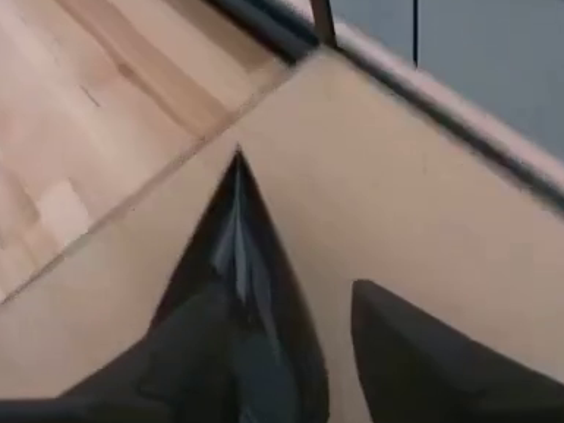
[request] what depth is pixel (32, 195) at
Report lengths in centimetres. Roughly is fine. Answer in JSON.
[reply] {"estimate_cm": 26}
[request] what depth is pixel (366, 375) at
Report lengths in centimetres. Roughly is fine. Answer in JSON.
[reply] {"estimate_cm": 10}
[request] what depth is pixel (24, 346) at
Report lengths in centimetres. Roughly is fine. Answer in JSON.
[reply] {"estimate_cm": 17}
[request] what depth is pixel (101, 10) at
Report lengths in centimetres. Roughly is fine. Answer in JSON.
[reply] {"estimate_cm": 32}
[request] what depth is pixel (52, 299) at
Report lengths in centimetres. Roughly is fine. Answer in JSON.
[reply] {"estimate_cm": 17}
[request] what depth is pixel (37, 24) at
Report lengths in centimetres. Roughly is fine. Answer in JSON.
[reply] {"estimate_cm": 33}
